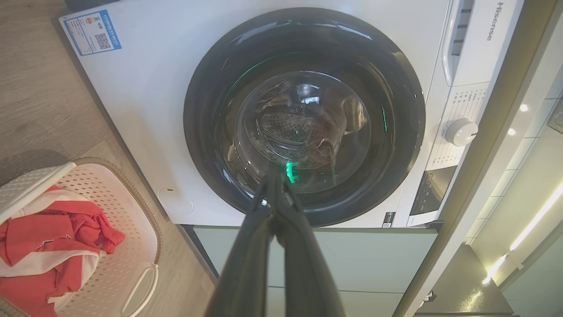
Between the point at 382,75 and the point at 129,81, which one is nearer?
the point at 382,75

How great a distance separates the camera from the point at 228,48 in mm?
357

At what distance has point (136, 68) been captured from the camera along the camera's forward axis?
1.445 ft

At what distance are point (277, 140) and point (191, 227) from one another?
1.714ft

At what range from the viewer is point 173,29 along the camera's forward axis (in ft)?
1.253

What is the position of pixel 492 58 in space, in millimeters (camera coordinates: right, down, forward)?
(348, -153, 335)

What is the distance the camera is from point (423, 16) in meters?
0.315

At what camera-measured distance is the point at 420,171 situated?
0.485m

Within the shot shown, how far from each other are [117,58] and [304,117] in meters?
0.408

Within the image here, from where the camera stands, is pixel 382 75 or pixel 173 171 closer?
pixel 382 75

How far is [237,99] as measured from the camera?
0.419 metres

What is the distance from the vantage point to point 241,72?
383 mm

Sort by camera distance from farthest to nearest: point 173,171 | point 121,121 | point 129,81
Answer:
point 173,171
point 121,121
point 129,81

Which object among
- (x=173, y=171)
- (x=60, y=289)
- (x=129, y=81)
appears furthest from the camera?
(x=173, y=171)

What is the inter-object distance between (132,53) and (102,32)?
68 mm

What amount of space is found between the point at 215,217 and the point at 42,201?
16.95 inches

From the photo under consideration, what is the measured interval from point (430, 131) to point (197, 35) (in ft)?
1.577

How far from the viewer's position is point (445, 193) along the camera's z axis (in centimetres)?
51.9

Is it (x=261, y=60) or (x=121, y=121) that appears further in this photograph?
(x=121, y=121)

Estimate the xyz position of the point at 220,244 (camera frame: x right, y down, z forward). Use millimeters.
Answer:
(-229, 349, 810)

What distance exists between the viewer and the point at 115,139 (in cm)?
52.1

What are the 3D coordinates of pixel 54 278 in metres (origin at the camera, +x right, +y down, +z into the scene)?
(-0.370, 0.208, 0.327)

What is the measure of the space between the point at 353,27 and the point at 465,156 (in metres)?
0.383
